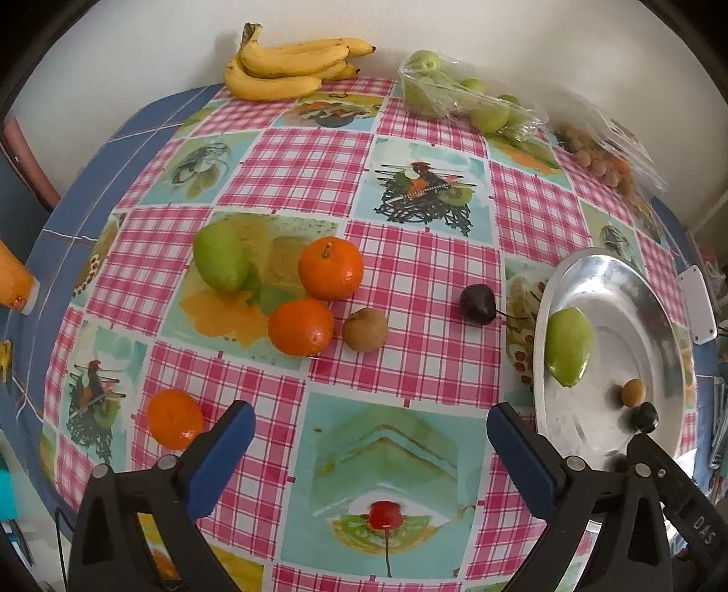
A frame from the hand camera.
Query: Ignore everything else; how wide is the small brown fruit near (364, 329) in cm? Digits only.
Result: 2.6
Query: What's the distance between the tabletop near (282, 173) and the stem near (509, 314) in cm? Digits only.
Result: 22.6
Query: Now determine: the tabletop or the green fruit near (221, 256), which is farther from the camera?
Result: tabletop
